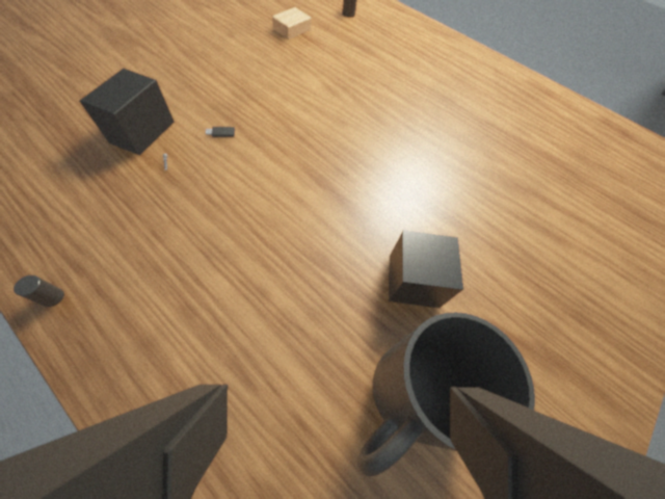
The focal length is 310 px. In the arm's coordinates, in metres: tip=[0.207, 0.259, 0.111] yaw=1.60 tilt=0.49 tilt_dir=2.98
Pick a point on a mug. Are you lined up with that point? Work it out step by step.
Mug: pixel (432, 375)
Going straight down, the gripper lands at: (317, 414)
Error right in the picture ≈ 0.092 m
Error up in the picture ≈ 0.029 m
Picture right, in the arm's axes = (cos(yaw), sin(yaw)) = (cos(1.60), sin(1.60)) = (-0.029, 1.000)
Picture up, in the arm's axes = (-sin(yaw), cos(yaw)) = (-1.000, -0.029)
Move = error right × picture right + error up × picture up = 0.092 × (-0.029, 1.000) + 0.029 × (-1.000, -0.029) = (-0.032, 0.091) m
Goal = tip + move = (0.207, 0.259) + (-0.032, 0.091) = (0.175, 0.350) m
Length of the move = √((-0.032)² + 0.091²) = 0.096 m
Lined up (within 0.02 m)? 0.096 ≥ 0.02, so no
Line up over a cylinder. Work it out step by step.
Cylinder: pixel (38, 291)
Going straight down, the gripper lands at: (317, 414)
Error right in the picture ≈ -0.216 m
Error up in the picture ≈ 0.079 m
Picture right, in the arm's axes = (cos(yaw), sin(yaw)) = (cos(1.60), sin(1.60)) = (-0.029, 1.000)
Picture up, in the arm's axes = (-sin(yaw), cos(yaw)) = (-1.000, -0.029)
Move = error right × picture right + error up × picture up = -0.216 × (-0.029, 1.000) + 0.079 × (-1.000, -0.029) = (-0.073, -0.218) m
Goal = tip + move = (0.207, 0.259) + (-0.073, -0.218) = (0.134, 0.041) m
Length of the move = √((-0.073)² + (-0.218)²) = 0.230 m
Lined up to begin with (within 0.02 m)? 0.230 ≥ 0.02, so no
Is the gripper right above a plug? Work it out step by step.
Plug: pixel (221, 132)
Going straight down, the gripper lands at: (317, 414)
Error right in the picture ≈ -0.122 m
Error up in the picture ≈ 0.286 m
Picture right, in the arm's axes = (cos(yaw), sin(yaw)) = (cos(1.60), sin(1.60)) = (-0.029, 1.000)
Picture up, in the arm's axes = (-sin(yaw), cos(yaw)) = (-1.000, -0.029)
Move = error right × picture right + error up × picture up = -0.122 × (-0.029, 1.000) + 0.286 × (-1.000, -0.029) = (-0.282, -0.130) m
Goal = tip + move = (0.207, 0.259) + (-0.282, -0.130) = (-0.075, 0.129) m
Length of the move = √((-0.282)² + (-0.130)²) = 0.311 m
Lined up (within 0.02 m)? 0.311 ≥ 0.02, so no
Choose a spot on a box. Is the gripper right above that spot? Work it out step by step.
Box: pixel (129, 110)
Going straight down, the gripper lands at: (317, 414)
Error right in the picture ≈ -0.196 m
Error up in the picture ≈ 0.261 m
Picture right, in the arm's axes = (cos(yaw), sin(yaw)) = (cos(1.60), sin(1.60)) = (-0.029, 1.000)
Picture up, in the arm's axes = (-sin(yaw), cos(yaw)) = (-1.000, -0.029)
Move = error right × picture right + error up × picture up = -0.196 × (-0.029, 1.000) + 0.261 × (-1.000, -0.029) = (-0.255, -0.204) m
Goal = tip + move = (0.207, 0.259) + (-0.255, -0.204) = (-0.048, 0.055) m
Length of the move = √((-0.255)² + (-0.204)²) = 0.327 m
Lined up (within 0.02 m)? 0.327 ≥ 0.02, so no
